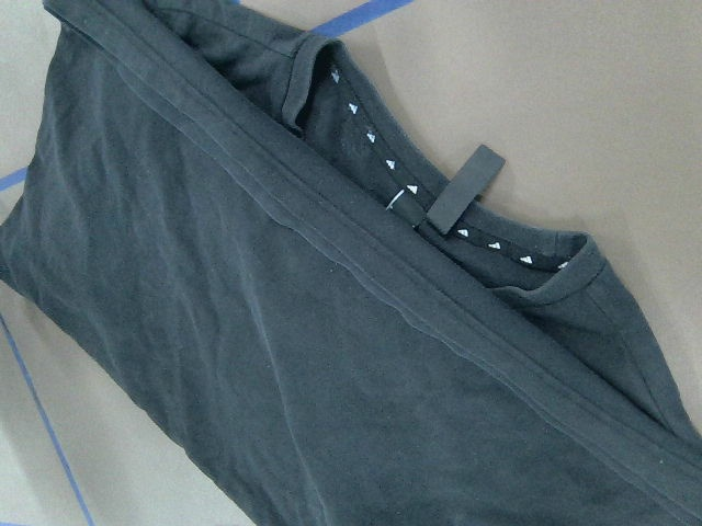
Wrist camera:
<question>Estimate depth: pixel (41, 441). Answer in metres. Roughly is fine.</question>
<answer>Approx. 0.56 metres</answer>
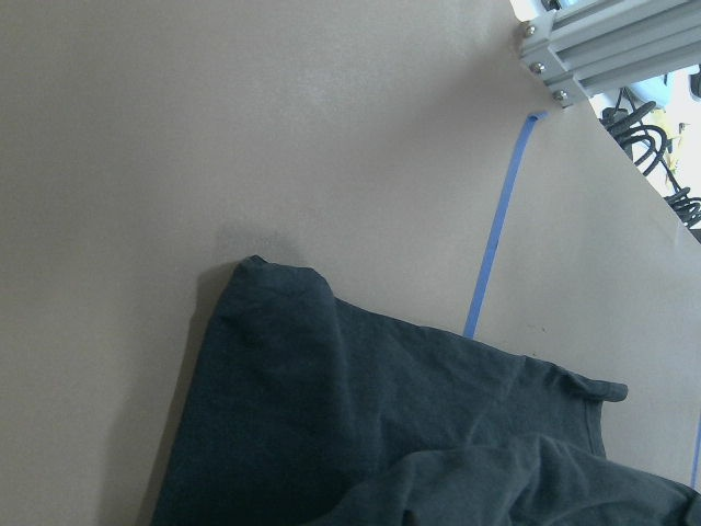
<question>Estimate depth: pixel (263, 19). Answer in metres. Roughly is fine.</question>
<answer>Approx. 0.25 metres</answer>
